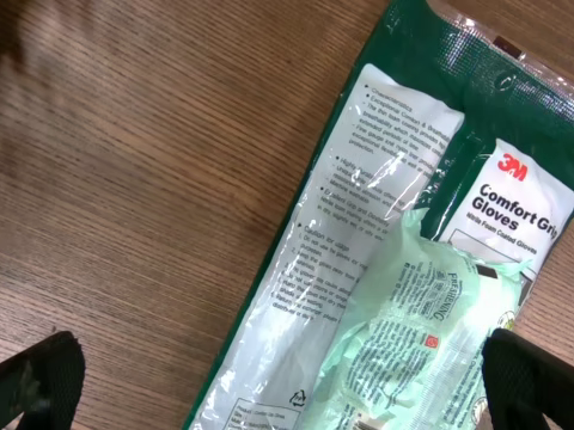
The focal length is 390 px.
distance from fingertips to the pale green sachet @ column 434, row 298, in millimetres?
roughly 79 millimetres

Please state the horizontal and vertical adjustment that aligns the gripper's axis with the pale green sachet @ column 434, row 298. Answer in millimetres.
58 millimetres right, 22 millimetres down

